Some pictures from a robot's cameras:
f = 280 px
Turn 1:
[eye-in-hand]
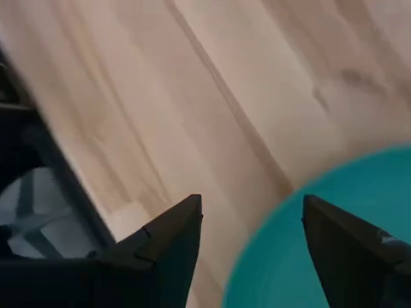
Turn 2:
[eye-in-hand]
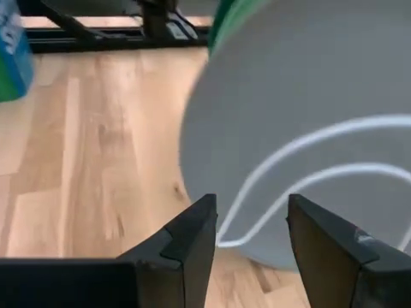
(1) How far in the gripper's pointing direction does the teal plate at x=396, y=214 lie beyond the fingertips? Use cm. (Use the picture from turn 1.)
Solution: Close to 5.6cm.
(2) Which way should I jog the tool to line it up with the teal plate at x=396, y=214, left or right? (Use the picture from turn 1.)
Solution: Right, no doubt.
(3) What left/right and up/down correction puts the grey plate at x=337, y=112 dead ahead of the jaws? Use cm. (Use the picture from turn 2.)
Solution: Jog 6.3cm right and 1.8cm up.
